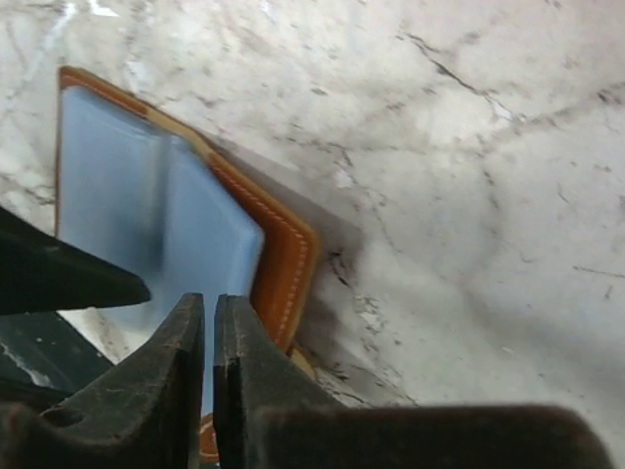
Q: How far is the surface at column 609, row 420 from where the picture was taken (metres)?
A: 0.152 metres
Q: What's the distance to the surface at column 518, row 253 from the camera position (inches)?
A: 6.1 inches
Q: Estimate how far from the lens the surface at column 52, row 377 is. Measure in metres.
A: 0.351 metres
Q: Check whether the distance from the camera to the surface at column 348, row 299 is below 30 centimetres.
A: yep
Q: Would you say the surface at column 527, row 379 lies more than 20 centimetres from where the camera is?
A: nope
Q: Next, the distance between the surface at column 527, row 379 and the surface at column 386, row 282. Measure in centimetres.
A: 4.6 centimetres
